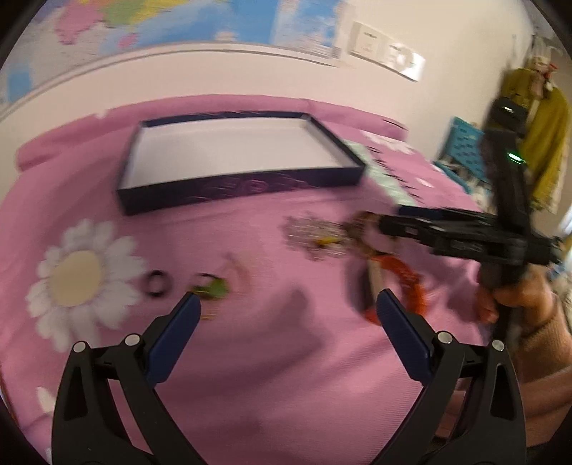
### What's the 3D distance point <122, 135> to the blue crate near <461, 150>? Use millimeters.
around 1045 millimeters

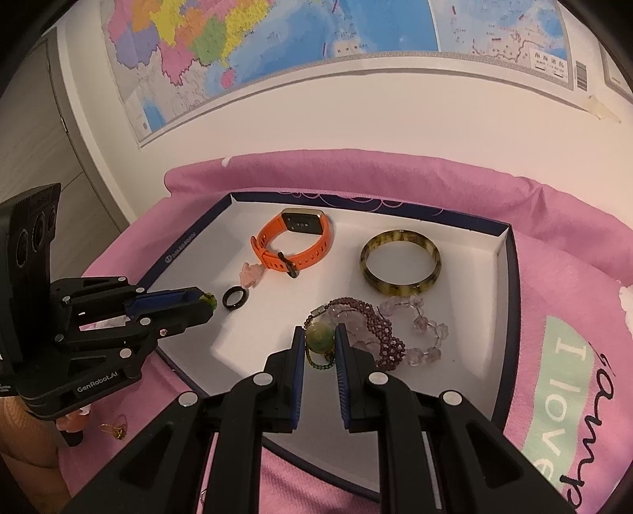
### What's the 3D distance point <328, 365> to the pale pink charm near <251, 276>? Use millimeters.
around 106 millimeters

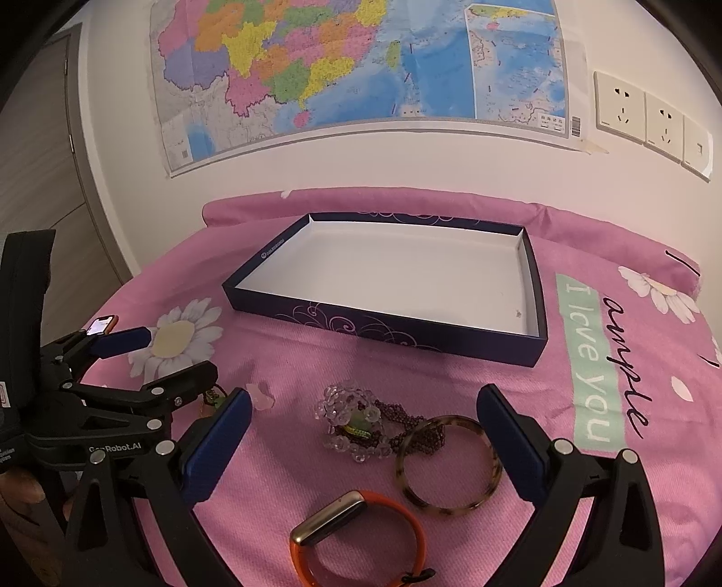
### What's the 3D distance point <599, 344> to the orange-strapped watch near <357, 538>? Use millimeters.
around 240 millimeters

